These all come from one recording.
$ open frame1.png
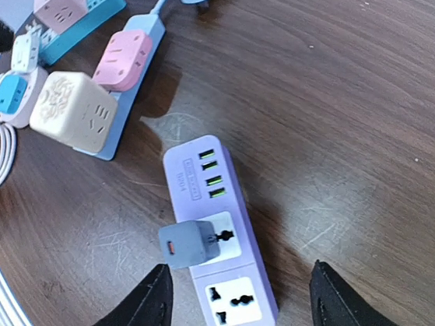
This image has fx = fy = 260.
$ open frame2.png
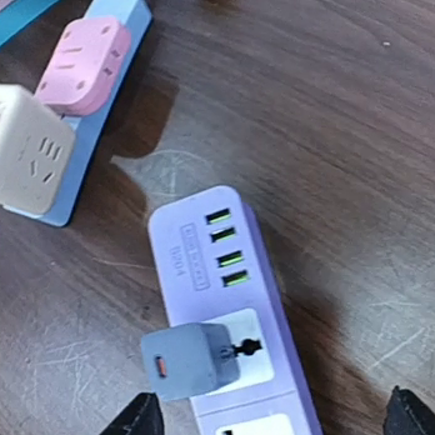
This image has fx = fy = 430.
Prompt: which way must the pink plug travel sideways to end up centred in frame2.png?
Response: right

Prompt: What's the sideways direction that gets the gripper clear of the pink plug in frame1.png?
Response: right

